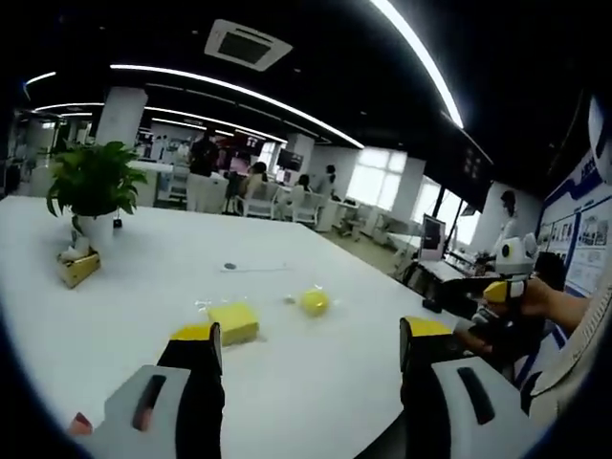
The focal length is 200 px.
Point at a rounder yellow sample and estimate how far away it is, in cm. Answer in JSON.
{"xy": [314, 303], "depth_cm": 48.6}
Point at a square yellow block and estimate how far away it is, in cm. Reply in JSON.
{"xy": [233, 323], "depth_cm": 33.2}
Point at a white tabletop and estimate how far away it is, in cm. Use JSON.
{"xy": [316, 382], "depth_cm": 28.8}
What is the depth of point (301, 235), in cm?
118.0
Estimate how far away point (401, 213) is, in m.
4.862
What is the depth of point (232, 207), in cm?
306.5
